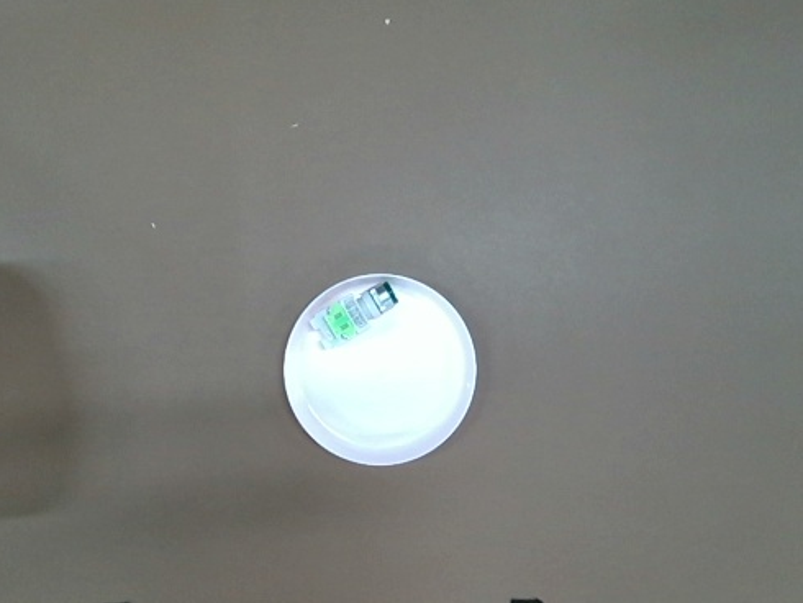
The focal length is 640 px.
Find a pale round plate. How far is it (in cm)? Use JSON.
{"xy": [381, 397], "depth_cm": 62.3}
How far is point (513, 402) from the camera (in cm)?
62.3
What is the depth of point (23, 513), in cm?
64.9
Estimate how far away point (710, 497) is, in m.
0.628
